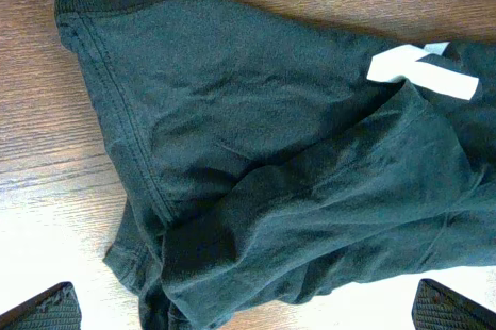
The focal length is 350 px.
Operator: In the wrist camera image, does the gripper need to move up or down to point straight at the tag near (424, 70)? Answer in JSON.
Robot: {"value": "up"}
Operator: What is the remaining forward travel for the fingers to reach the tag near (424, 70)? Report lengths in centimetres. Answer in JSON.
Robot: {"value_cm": 14.8}
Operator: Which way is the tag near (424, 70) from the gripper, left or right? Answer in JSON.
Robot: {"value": "right"}
